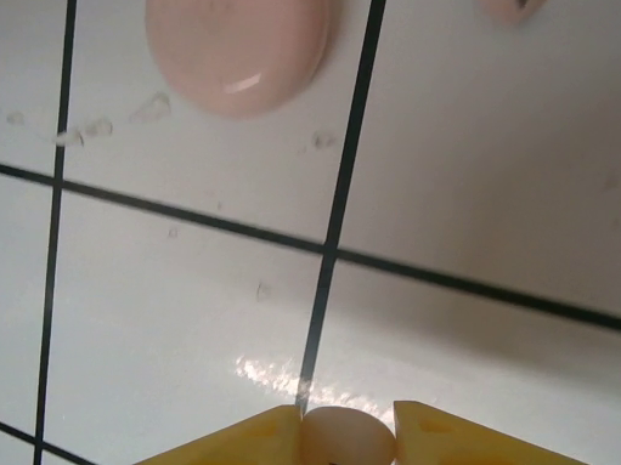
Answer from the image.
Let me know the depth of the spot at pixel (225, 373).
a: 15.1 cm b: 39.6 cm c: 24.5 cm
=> a
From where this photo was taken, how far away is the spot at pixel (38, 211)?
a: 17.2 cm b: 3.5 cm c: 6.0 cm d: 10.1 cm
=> a
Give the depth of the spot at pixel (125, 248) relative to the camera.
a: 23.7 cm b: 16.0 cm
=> b
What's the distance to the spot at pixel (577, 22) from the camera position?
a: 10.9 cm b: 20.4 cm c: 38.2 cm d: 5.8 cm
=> a
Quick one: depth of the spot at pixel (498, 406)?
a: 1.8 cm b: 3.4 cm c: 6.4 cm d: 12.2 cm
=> d
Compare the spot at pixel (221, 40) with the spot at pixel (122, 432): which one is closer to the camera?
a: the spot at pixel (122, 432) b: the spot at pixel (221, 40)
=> b
